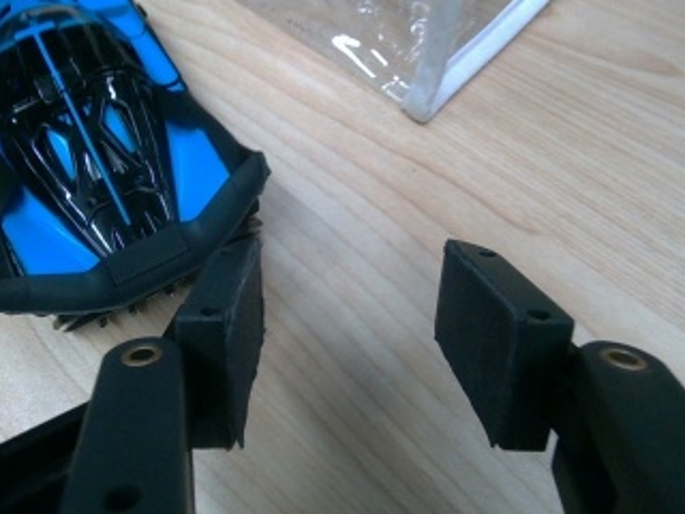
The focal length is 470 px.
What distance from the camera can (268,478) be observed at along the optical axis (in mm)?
107

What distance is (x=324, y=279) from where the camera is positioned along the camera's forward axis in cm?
13.1

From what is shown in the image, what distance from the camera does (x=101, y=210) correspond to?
10.9cm

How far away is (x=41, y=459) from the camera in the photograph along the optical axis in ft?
0.19

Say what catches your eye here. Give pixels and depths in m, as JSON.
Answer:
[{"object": "car", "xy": [86, 161], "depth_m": 0.114}]

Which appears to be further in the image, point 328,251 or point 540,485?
point 328,251

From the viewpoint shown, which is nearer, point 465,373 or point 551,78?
point 465,373

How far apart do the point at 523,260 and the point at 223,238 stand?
0.292 feet

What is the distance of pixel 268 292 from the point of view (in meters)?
0.13

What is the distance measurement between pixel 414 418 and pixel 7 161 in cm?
12.3

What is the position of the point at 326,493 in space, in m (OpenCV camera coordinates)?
(-0.004, 0.054, 0.106)

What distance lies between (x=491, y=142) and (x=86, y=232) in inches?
4.95

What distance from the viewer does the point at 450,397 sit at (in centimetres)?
11.9

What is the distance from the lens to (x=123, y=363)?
0.209 feet

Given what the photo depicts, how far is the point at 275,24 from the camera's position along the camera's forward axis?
7.11 inches

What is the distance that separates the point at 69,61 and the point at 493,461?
0.506 ft

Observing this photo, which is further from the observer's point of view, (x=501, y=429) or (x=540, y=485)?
(x=540, y=485)

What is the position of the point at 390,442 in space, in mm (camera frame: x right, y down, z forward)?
(11, 44, 113)
